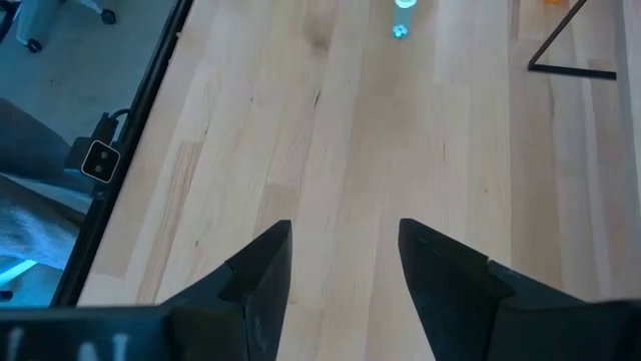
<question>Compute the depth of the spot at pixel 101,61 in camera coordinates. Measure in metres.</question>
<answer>1.512 m</answer>
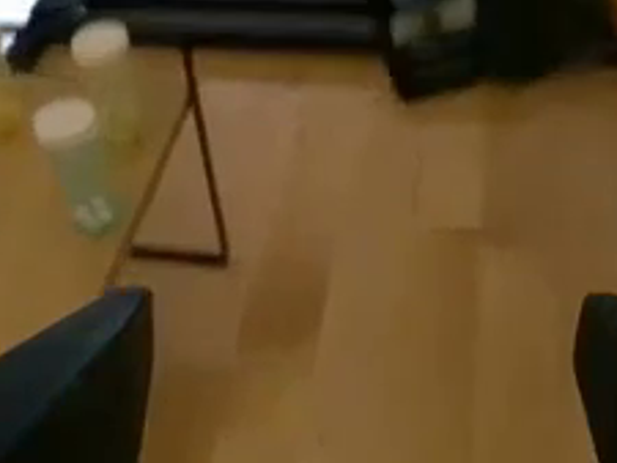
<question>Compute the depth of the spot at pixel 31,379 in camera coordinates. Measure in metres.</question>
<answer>0.078 m</answer>
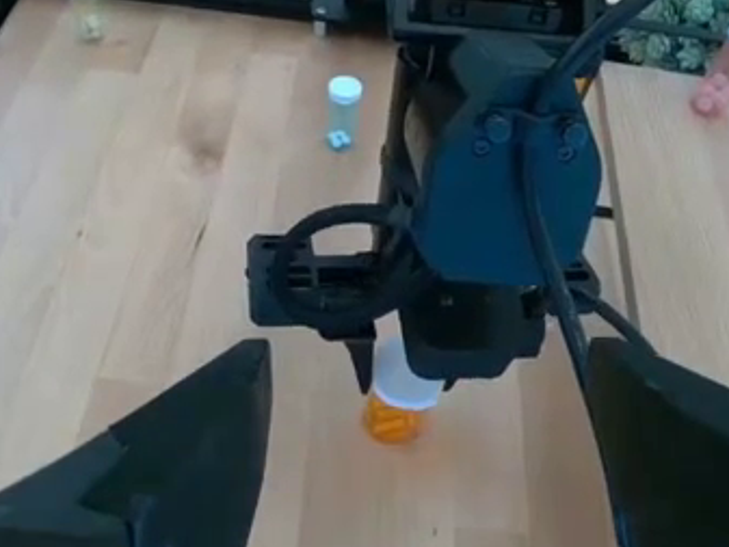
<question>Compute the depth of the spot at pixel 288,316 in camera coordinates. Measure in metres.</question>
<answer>0.334 m</answer>
